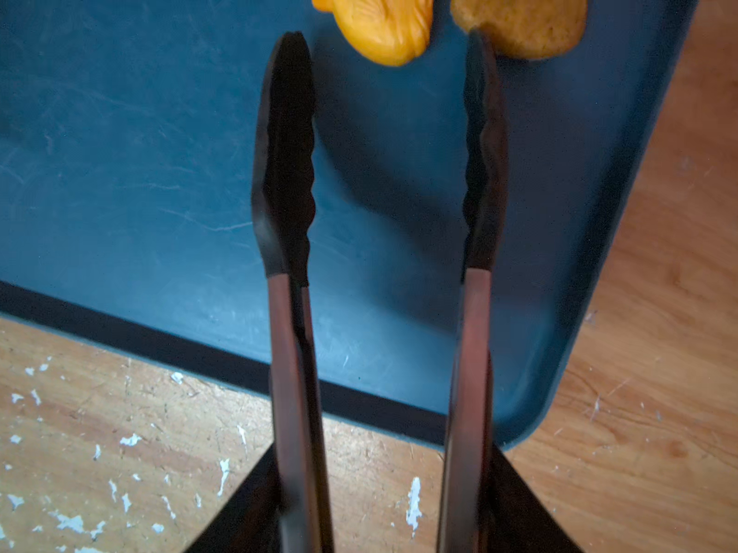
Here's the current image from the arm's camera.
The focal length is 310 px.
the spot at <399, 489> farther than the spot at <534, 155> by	3.4 centimeters
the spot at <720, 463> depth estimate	15.1 centimeters
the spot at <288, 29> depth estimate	13.4 centimeters
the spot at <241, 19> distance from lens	13.5 centimeters
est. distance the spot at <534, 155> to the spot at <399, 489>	16.9 centimeters
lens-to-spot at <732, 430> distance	14.8 centimeters
